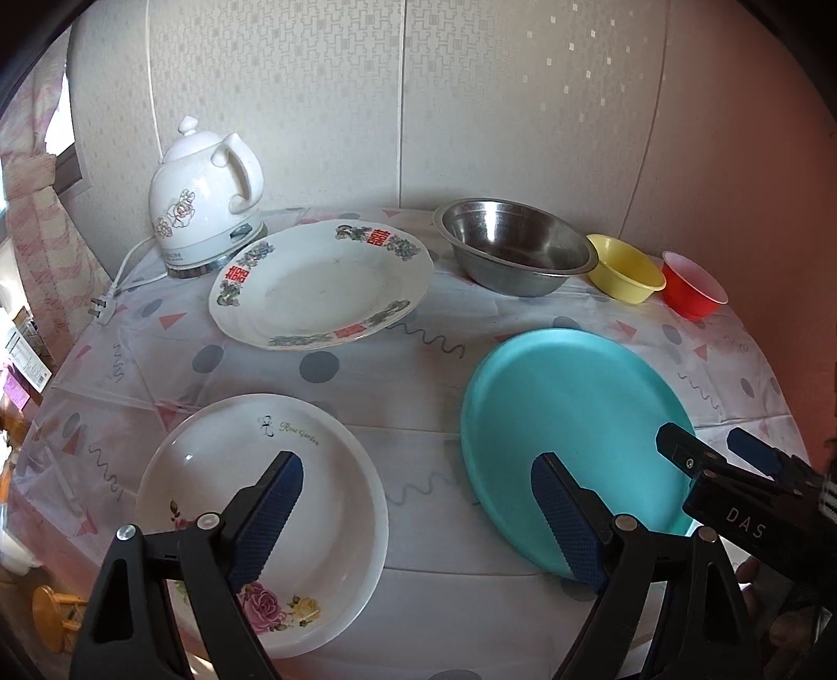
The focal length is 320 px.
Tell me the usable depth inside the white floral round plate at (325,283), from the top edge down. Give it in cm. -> ~3.0 cm
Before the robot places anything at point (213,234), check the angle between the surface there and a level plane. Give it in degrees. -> ~89°
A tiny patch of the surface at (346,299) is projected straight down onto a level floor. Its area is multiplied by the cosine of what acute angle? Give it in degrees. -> ~1°
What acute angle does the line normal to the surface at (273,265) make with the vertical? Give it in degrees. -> ~40°
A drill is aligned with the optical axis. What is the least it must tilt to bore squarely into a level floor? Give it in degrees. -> ~45°
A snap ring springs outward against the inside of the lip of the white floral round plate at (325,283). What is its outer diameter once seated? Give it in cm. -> ~18.3 cm
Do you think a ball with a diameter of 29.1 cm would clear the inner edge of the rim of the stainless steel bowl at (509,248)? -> Nope
